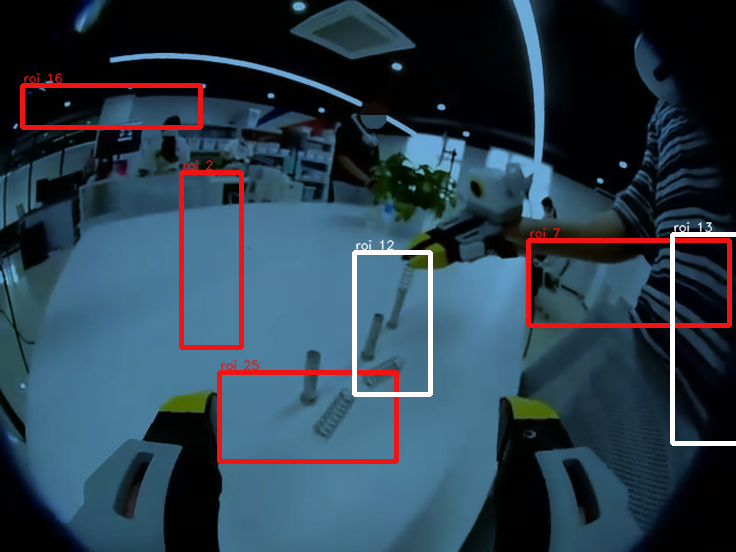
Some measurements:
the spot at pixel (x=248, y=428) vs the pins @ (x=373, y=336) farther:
the pins @ (x=373, y=336)
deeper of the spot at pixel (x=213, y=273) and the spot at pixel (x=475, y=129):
the spot at pixel (x=475, y=129)
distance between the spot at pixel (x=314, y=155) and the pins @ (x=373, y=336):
498 centimetres
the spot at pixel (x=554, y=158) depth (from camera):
307 centimetres
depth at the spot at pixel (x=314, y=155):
435 centimetres
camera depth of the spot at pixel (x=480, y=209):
29 centimetres
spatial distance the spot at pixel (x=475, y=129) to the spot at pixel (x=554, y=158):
168 centimetres
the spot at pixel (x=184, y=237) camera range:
51 centimetres
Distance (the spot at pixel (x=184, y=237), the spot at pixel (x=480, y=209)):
68 centimetres
